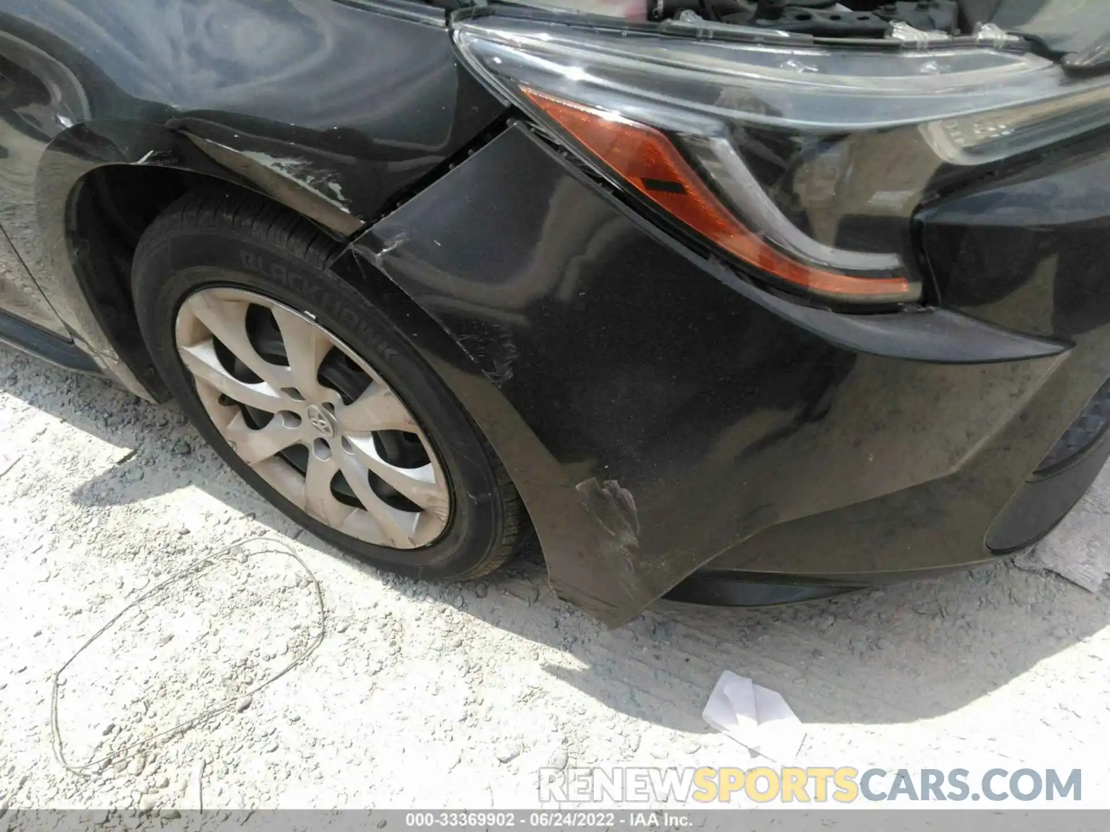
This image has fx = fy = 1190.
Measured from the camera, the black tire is 1.34m away.
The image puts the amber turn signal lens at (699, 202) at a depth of 1.13m.
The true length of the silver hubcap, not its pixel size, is 0.44m.
